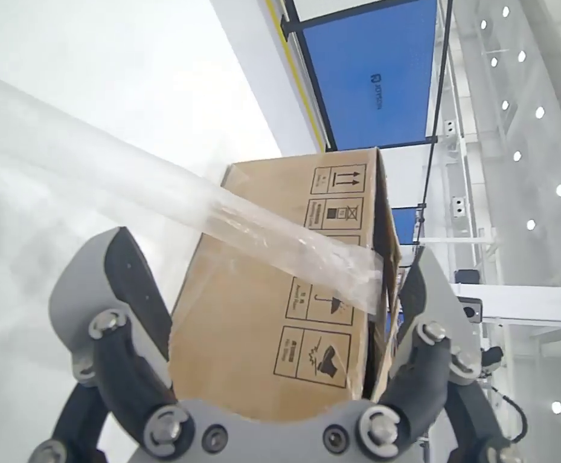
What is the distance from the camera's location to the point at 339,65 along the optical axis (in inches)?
91.80

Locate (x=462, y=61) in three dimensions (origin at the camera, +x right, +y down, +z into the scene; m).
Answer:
(3.861, -3.601, 5.999)

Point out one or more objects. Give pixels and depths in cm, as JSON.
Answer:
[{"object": "box", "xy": [270, 329], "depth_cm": 20.9}]

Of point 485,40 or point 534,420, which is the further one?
point 485,40

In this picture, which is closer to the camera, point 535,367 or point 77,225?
point 77,225

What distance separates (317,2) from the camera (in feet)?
6.385

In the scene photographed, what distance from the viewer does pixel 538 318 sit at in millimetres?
4197

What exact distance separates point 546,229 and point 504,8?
4.471m

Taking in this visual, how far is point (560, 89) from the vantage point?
15.444ft

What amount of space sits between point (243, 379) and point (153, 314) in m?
0.130

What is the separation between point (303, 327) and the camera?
20.0 centimetres

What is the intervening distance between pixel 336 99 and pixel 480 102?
5.302 m

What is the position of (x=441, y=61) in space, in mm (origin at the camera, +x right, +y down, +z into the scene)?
(1222, -1295, 2171)

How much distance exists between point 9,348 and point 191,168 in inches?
7.57

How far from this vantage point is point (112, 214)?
19.5 centimetres

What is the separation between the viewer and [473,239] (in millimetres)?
5846

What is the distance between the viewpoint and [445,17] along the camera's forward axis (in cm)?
188.3

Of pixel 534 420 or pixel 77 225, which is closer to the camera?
pixel 77 225
